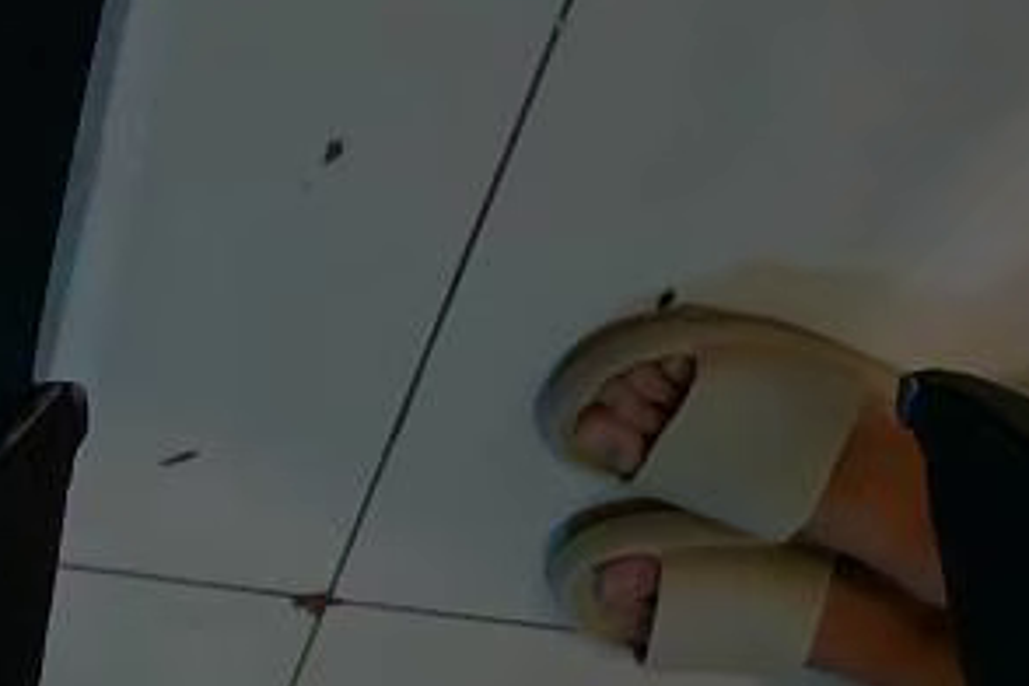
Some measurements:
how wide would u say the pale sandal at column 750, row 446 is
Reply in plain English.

A gripper closing on the pale sandal at column 750, row 446 needs an opening of about 11.2 cm.

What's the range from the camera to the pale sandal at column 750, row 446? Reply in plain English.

Relative to the camera, the pale sandal at column 750, row 446 sits at a depth of 76.2 cm.

